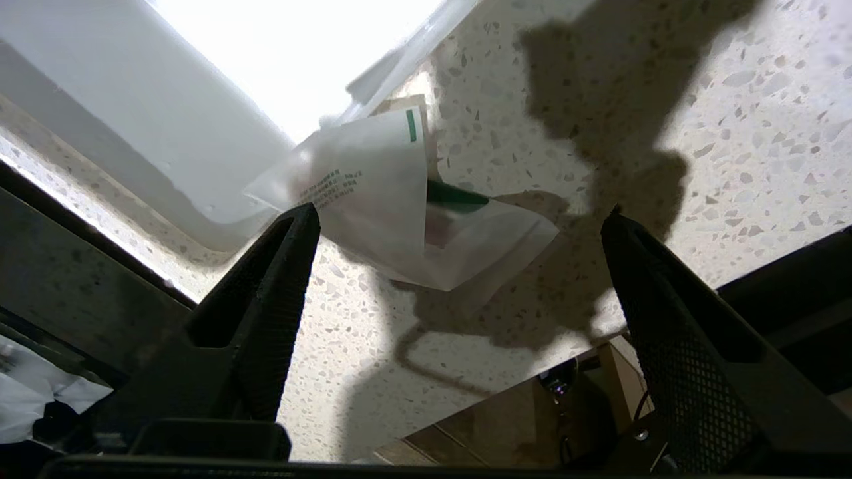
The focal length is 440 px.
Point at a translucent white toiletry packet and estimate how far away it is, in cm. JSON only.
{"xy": [454, 237], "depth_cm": 15.4}
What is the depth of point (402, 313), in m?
0.187
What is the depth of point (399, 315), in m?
0.188
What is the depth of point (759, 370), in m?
0.081
